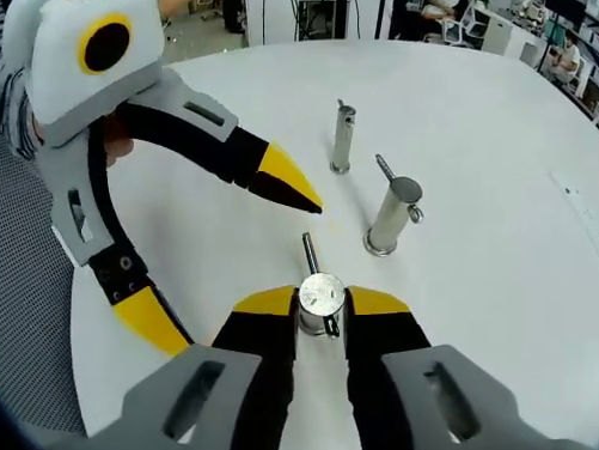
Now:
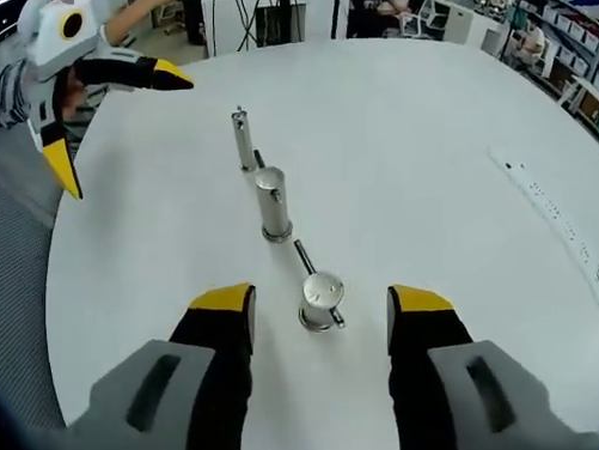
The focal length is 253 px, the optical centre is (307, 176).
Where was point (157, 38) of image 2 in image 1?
[193, 24]
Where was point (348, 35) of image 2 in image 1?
[390, 36]
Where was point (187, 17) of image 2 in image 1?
[224, 5]
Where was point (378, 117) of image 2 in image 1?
[457, 128]
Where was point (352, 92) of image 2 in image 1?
[428, 98]
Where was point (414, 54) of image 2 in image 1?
[474, 64]
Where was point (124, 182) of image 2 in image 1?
[180, 172]
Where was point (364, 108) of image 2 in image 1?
[442, 116]
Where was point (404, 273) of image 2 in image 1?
[494, 292]
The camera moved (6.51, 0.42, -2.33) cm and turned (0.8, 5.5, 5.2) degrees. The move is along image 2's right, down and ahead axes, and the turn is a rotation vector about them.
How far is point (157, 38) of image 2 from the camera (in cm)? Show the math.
Same point in image 1: (193, 24)
Lens distortion: too large to triangulate
Depth ≈ 322.7 cm
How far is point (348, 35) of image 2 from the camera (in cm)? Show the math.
Same point in image 1: (390, 36)
Lens distortion: too large to triangulate
Depth ≈ 199.0 cm
